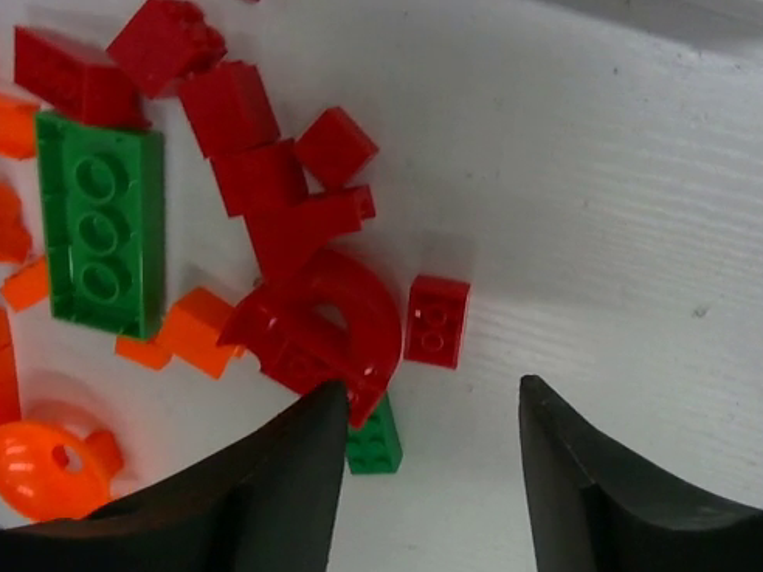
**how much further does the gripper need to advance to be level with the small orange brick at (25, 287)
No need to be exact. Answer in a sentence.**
Along the tool axis, the small orange brick at (25, 287) sits beyond the tool tip by 5 centimetres.

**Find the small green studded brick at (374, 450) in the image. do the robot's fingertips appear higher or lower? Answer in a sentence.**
The robot's fingertips are higher in the image.

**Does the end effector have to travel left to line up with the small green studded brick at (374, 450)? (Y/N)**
Y.

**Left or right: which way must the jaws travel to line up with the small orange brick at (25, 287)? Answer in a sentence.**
Relative to the gripper, the small orange brick at (25, 287) is on the left.

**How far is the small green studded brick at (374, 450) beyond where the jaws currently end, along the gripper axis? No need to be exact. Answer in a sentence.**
The axial distance from the jaws to the small green studded brick at (374, 450) is 1 centimetre.

